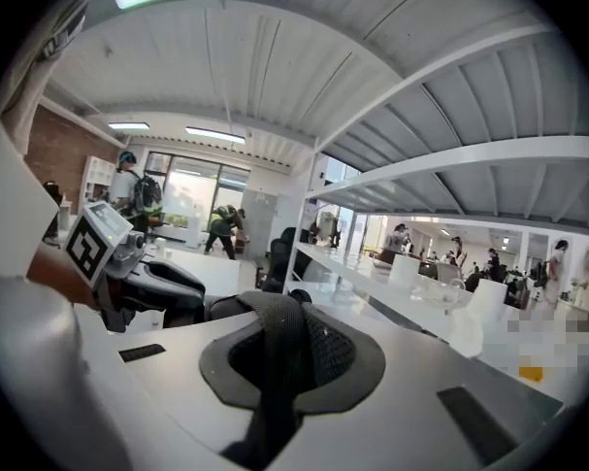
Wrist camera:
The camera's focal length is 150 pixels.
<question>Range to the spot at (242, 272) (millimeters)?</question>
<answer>The spot at (242, 272) sits about 3166 mm away.</answer>
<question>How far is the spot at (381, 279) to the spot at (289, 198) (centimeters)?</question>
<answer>Just about 410.6 cm.</answer>
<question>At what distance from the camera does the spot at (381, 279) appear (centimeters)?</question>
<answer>About 49.5 cm.</answer>
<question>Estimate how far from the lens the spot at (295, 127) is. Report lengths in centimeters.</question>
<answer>Roughly 231.8 cm.</answer>
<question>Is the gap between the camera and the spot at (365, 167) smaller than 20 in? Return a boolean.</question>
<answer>false</answer>
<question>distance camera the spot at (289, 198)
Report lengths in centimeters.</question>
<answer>That's 436.5 cm.</answer>
